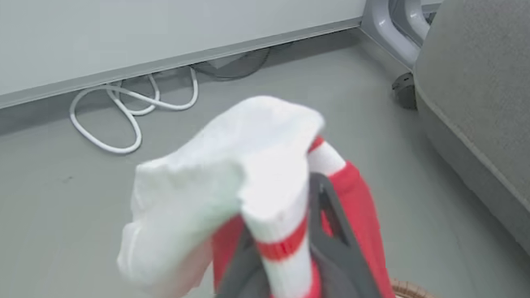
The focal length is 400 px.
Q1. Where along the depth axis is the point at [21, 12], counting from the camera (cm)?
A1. 49.4

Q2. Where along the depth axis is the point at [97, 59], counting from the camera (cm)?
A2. 57.7

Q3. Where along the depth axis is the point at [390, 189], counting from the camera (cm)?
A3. 56.9

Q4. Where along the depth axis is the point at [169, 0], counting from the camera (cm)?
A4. 55.9

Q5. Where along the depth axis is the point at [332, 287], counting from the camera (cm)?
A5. 6.7

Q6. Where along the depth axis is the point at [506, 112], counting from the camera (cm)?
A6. 40.2

